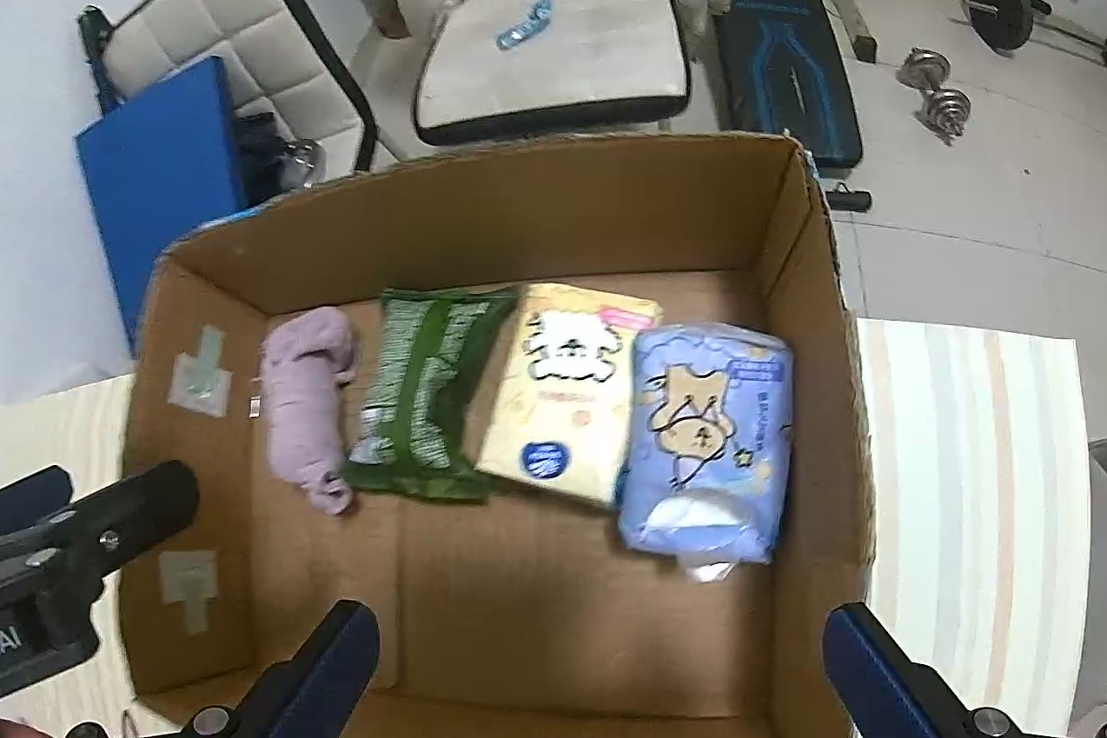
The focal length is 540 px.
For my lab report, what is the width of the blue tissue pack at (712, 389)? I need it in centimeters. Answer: Around 7 centimeters
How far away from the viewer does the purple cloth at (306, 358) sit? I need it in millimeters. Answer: Around 250 millimeters
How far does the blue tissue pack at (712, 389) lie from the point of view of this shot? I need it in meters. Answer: Around 0.22 meters
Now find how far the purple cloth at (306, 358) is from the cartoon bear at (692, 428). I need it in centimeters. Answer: Around 20 centimeters
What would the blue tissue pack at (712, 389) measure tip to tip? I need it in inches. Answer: Around 4 inches
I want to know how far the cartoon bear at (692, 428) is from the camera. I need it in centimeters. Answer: Around 22 centimeters
